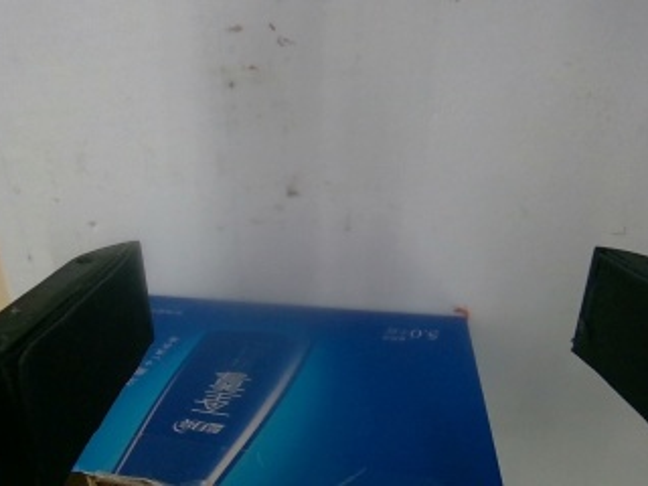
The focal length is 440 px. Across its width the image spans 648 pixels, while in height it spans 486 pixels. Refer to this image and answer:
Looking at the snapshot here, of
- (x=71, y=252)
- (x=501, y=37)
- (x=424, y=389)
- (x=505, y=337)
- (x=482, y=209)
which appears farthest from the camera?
(x=71, y=252)

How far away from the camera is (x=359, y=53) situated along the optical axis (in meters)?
0.251

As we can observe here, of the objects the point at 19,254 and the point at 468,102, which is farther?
the point at 19,254

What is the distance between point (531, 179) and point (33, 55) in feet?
1.071

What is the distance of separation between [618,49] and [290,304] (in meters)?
0.242

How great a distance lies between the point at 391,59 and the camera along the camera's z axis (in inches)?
9.82

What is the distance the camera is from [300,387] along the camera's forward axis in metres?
0.217

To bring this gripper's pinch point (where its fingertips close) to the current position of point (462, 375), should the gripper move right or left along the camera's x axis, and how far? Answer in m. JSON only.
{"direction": "right", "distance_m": 0.064}

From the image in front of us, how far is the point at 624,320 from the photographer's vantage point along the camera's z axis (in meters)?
0.080

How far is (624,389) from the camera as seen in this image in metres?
0.081

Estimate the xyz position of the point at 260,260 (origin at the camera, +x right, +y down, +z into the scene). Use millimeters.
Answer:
(-44, 12, 303)

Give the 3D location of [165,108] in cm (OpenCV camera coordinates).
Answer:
(-10.3, -8.7, 28.2)

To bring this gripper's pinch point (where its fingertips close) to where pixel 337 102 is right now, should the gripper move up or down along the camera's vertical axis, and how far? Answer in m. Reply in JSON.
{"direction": "up", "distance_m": 0.091}

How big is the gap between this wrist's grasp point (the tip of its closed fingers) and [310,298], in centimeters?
19.5

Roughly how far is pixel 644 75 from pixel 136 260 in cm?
26.7

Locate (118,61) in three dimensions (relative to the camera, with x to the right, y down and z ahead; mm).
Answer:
(-131, -116, 278)

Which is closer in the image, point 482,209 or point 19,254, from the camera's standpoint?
point 482,209

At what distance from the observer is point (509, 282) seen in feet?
0.910

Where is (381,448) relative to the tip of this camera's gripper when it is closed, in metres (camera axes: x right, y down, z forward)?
(0.015, 0.077, 0.066)

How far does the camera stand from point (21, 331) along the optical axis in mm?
60

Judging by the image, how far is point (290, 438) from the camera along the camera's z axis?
184 millimetres

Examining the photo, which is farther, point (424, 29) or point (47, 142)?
point (47, 142)

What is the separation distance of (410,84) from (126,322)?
0.712 ft

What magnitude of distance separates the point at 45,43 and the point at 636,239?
387 mm

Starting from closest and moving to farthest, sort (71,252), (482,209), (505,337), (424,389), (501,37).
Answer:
(424,389) < (501,37) < (482,209) < (505,337) < (71,252)

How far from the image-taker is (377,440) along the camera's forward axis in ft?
0.602

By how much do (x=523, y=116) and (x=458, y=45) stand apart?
0.054m
